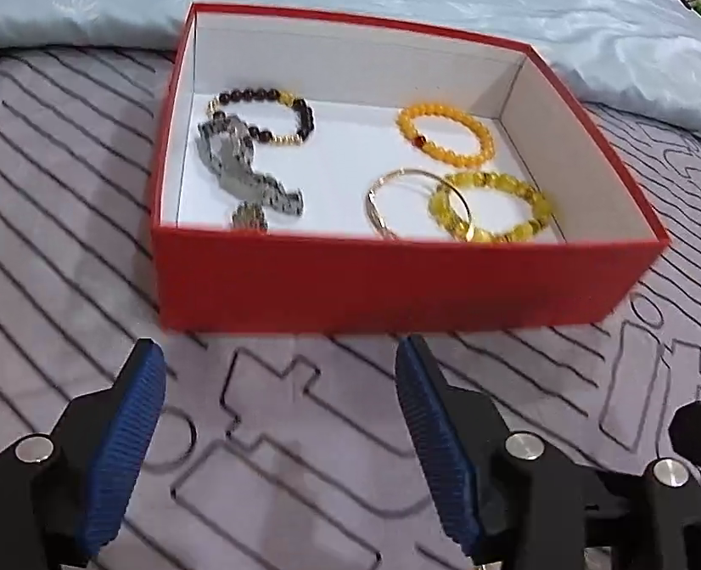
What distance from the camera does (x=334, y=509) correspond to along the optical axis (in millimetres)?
181

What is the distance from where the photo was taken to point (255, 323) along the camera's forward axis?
20.7 cm

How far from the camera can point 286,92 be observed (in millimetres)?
319

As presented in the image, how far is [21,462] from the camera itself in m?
0.07

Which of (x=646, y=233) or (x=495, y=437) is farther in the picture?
(x=646, y=233)

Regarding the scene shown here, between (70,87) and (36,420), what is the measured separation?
221mm

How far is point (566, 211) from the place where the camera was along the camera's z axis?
297 mm

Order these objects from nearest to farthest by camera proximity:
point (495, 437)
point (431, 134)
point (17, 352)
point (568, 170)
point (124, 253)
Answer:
point (495, 437) → point (17, 352) → point (124, 253) → point (568, 170) → point (431, 134)

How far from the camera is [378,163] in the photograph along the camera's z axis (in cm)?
30.2

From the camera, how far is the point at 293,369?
21.0cm

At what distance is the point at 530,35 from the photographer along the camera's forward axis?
398 mm

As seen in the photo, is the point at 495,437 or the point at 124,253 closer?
the point at 495,437

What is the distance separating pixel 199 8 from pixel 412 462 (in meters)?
0.26

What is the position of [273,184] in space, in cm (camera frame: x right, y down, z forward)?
(-3.9, -5.1, 26.3)

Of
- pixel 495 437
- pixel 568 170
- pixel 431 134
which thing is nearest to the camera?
pixel 495 437

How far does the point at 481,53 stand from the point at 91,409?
0.32 meters

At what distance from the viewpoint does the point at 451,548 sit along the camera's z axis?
7.12 inches

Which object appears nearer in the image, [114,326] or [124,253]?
[114,326]

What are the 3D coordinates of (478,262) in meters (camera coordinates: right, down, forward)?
(0.048, -0.008, 0.192)

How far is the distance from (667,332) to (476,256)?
17.3 centimetres

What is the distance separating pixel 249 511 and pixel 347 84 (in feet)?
0.86

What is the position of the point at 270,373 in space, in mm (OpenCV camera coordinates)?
(-32, 36, 207)

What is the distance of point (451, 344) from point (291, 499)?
100mm
